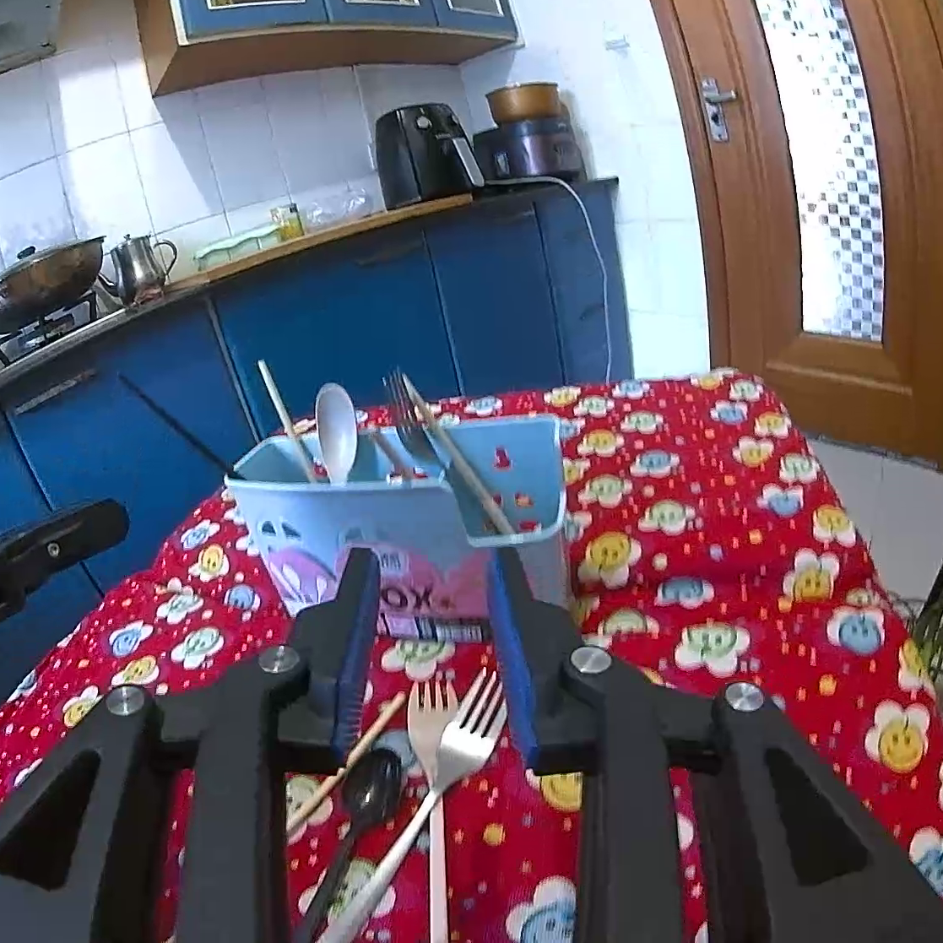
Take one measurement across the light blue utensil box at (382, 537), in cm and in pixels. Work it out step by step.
Actual size ~ 18.6 cm
Opposite edges: (258, 548), (563, 523)
Size in pixels = sqrt((563 - 258)**2 + (548 - 523)**2) = 306 px
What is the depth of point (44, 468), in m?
0.631
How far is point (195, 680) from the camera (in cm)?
28.4
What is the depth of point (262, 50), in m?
0.957
